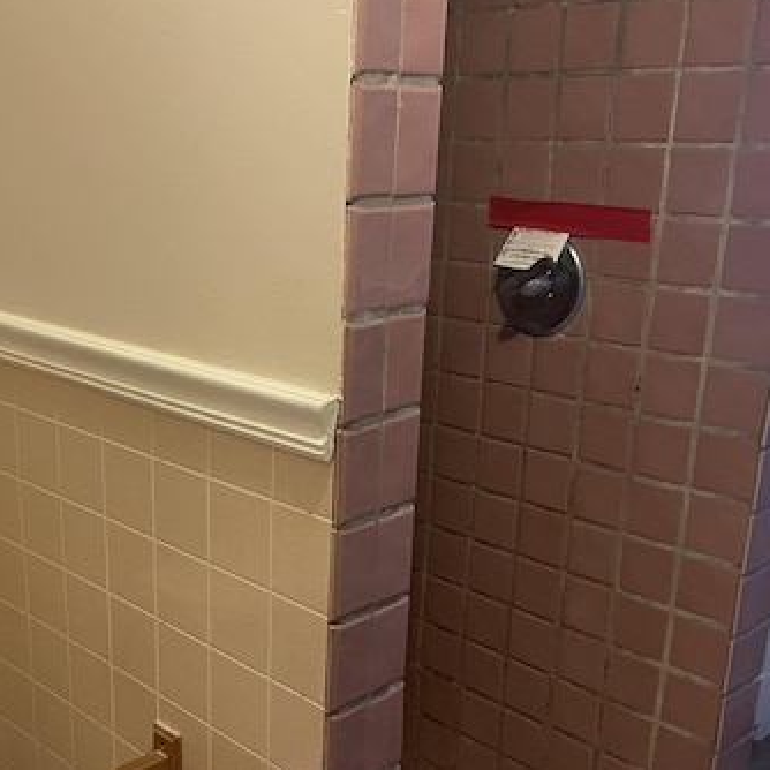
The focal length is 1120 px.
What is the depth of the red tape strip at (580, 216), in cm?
170.6
